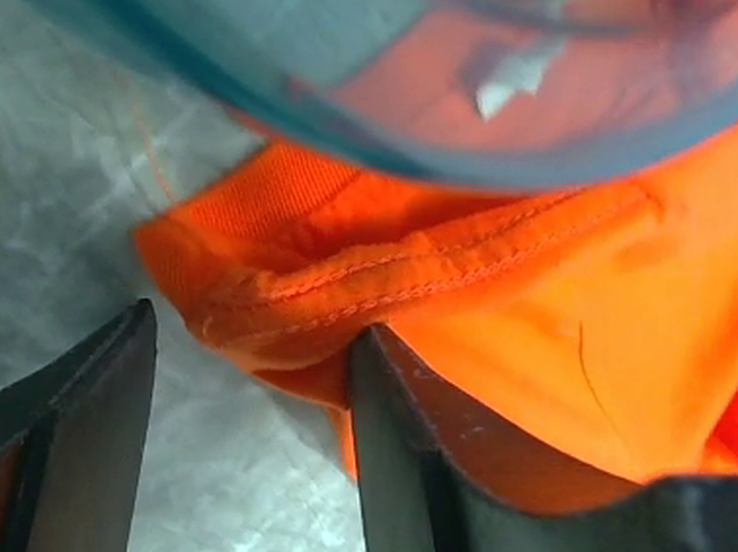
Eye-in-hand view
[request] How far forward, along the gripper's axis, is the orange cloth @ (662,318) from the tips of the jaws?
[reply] Around 2.2 inches
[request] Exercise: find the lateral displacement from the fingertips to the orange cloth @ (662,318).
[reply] 5.1 inches right
